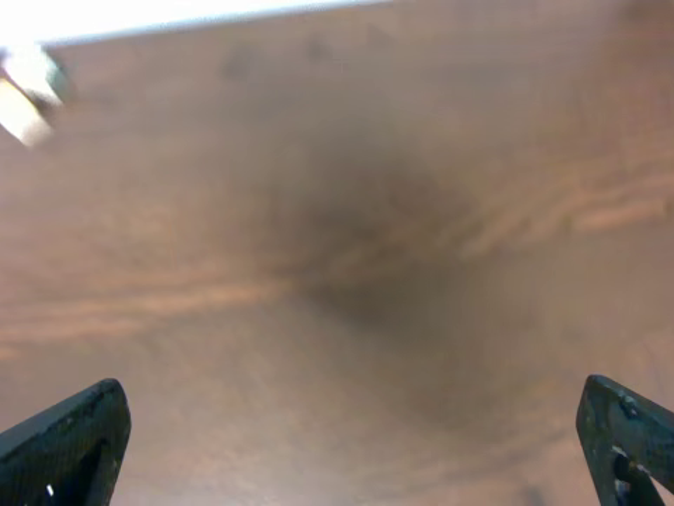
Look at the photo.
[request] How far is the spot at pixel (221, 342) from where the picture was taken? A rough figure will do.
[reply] The camera sees the spot at pixel (221, 342) at a depth of 0.36 metres.
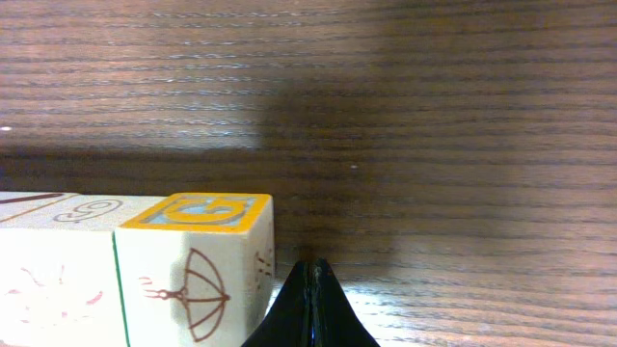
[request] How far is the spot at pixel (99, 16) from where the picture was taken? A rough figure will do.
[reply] The camera sees the spot at pixel (99, 16) at a depth of 0.09 metres.
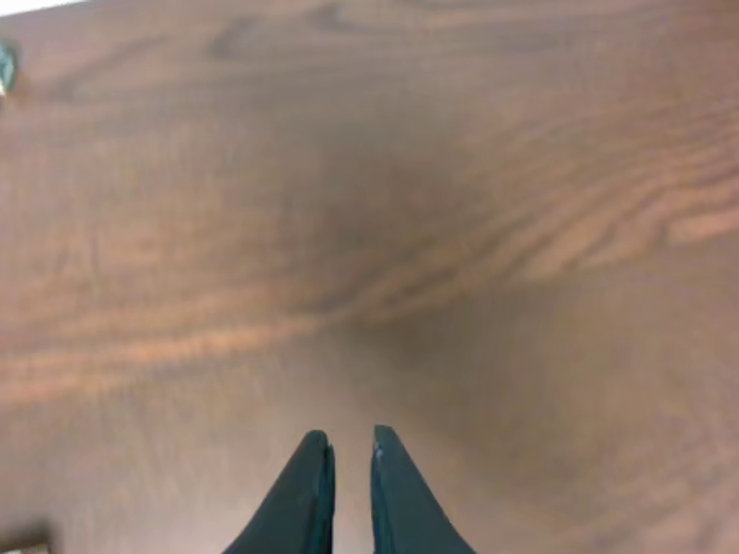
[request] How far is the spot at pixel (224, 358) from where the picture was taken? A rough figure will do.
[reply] The camera sees the spot at pixel (224, 358) at a depth of 0.33 metres.
